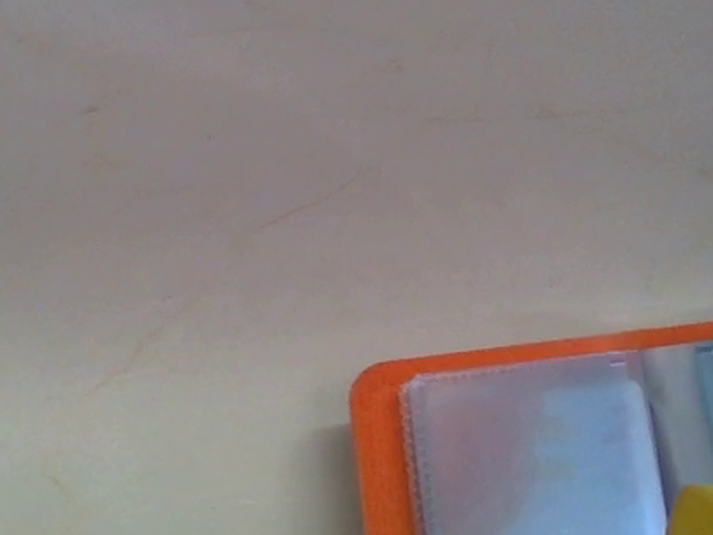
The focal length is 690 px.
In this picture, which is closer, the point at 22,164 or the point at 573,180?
the point at 22,164

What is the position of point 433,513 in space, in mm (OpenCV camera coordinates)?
(15, 50, 141)

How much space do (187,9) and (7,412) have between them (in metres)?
0.097

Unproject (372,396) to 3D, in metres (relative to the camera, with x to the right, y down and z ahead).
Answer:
(0.003, 0.027, 0.146)

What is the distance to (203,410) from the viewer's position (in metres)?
0.141

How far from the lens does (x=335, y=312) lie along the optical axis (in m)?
0.152

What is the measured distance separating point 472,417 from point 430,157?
2.37 inches

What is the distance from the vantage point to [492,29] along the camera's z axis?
17.6cm

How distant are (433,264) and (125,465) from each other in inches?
3.11

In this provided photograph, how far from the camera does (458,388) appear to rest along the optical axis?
0.150 meters

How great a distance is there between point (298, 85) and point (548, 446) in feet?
0.320

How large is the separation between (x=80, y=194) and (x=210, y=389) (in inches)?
1.98

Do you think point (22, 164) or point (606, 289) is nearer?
point (22, 164)

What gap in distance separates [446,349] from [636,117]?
79mm

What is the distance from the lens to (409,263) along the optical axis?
158mm

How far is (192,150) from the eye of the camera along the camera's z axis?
15.2 cm

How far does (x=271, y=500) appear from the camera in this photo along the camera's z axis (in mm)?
141

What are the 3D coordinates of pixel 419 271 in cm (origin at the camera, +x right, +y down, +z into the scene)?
(1.4, 0.1, 15.8)

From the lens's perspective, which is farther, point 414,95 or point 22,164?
point 414,95

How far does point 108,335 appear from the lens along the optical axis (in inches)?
5.51

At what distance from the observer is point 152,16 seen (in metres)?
0.156
